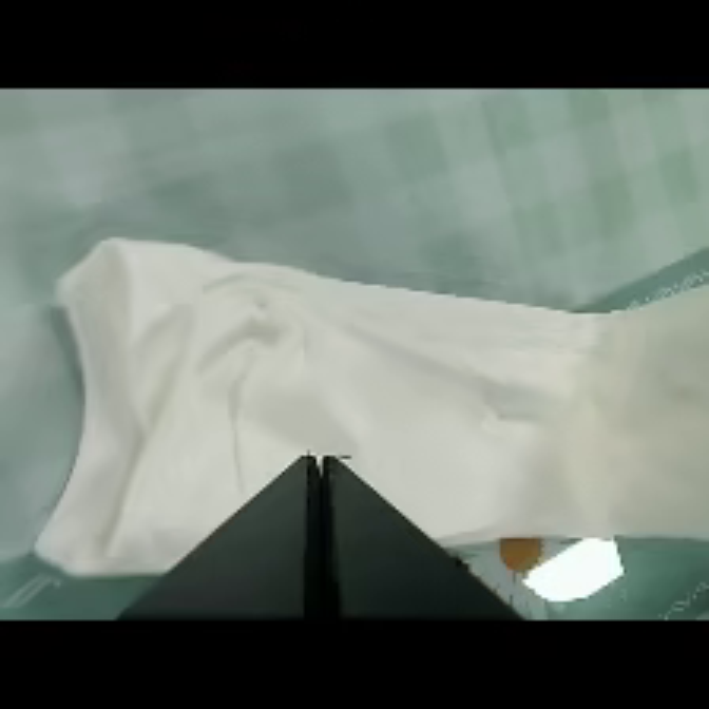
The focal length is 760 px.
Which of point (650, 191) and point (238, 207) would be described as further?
point (650, 191)

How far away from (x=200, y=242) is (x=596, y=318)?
297mm

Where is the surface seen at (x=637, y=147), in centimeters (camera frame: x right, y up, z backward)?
(22.8, 16.4, -56.5)

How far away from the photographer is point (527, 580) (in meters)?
0.514

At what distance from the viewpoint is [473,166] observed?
0.493 m

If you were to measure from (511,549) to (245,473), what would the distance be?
19.9 cm

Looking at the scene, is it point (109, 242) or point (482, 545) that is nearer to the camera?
point (109, 242)

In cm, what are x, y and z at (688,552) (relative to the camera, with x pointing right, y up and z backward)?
(27.7, -14.4, -58.8)

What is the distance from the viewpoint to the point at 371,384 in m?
0.461

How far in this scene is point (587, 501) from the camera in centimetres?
54.0

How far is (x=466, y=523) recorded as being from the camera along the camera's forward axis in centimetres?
49.0

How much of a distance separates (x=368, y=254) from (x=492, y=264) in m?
0.095

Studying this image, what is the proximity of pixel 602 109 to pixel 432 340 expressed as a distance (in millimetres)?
226

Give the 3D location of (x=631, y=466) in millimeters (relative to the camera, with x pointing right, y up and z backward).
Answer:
(220, -73, -556)

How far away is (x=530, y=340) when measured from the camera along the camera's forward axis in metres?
0.517

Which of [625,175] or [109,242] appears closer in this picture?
[109,242]

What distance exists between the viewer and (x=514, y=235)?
0.511 metres

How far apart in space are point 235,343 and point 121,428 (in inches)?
3.01

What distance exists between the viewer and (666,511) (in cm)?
56.5

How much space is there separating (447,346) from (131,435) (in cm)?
20.4

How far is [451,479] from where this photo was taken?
486mm
